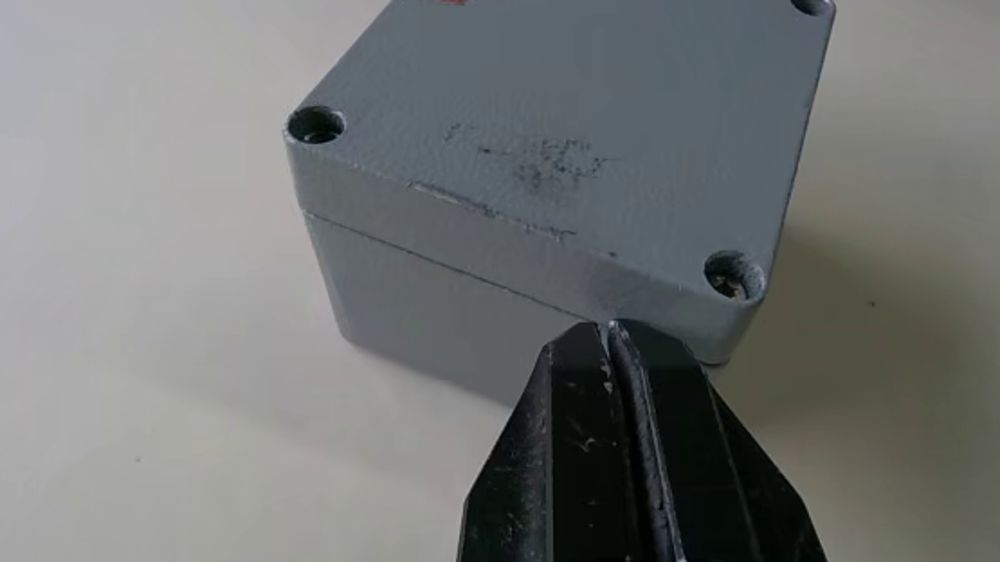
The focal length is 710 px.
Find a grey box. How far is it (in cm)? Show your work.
Position in the image: (557, 139)
Edge pixels: (315, 89), (779, 231)
Size in pixels = sqrt((779 - 315)^2 + (231 - 89)^2) = 485 px
True size ≈ 7.2 cm
Depth = focal length * true size / size in pixels = 710 * 7.2 / 485 = 10.5 cm
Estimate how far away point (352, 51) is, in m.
0.113
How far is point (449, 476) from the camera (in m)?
0.133
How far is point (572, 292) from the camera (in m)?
0.104
